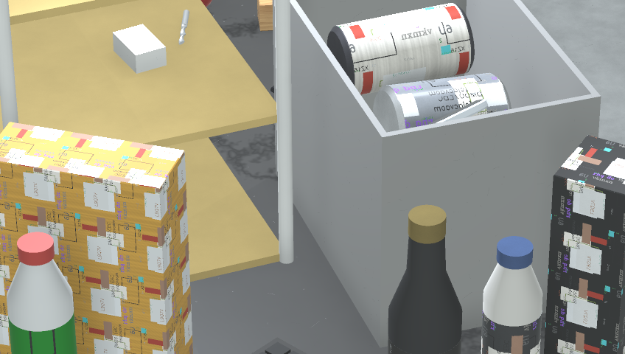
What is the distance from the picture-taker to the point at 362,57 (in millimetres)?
2269

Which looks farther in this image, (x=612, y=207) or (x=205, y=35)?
(x=205, y=35)

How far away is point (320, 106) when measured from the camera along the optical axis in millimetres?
2286

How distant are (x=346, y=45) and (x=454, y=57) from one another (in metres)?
0.102

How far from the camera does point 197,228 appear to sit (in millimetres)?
2387

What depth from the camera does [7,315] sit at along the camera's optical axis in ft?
7.169

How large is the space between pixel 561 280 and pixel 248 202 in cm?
38.7

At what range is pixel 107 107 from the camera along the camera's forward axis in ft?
7.487

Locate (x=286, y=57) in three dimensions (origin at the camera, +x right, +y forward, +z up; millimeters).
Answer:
(-23, 2232, 105)

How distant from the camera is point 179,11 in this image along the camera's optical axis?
2428mm

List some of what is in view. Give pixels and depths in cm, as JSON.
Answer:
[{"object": "bottle", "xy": [425, 292], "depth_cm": 202.3}, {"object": "block", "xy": [139, 49], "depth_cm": 233.0}]

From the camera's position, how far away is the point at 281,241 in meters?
2.341

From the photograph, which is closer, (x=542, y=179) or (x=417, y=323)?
(x=417, y=323)

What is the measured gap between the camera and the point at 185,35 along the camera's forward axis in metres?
2.389

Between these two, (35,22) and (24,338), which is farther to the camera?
(35,22)

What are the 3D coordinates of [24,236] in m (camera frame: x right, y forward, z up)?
(-0.237, 2.084, -0.049)

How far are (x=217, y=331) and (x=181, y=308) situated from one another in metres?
0.100

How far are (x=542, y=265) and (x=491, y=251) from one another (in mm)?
56
